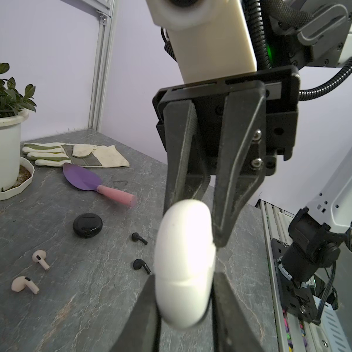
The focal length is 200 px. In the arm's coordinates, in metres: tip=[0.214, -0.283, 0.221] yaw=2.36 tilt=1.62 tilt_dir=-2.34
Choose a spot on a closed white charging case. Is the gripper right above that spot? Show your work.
Closed white charging case: at (183, 259)
Spot straight below the gripper: (180, 287)
Gap right in the image ≈ -0.008 m
Gap up in the image ≈ -0.013 m (measured parallel to the ground, though from here the point appears above the landing spot)
Image right, in the arm's axes = (cos(yaw), sin(yaw)) = (cos(2.36), sin(2.36)) = (-0.710, 0.704)
Image up, in the arm's axes = (-sin(yaw), cos(yaw)) = (-0.704, -0.710)
Move = gap right · image right + gap up · image up = -0.008 · (-0.710, 0.704) + (-0.013) · (-0.704, -0.710) = (0.015, 0.004) m
New position = tip + move = (0.214, -0.283) + (0.015, 0.004) = (0.229, -0.279) m
Length of the move = √(0.015² + 0.004²) = 0.016 m
Lined up (within 0.02 m)? 0.016 < 0.02, so yes
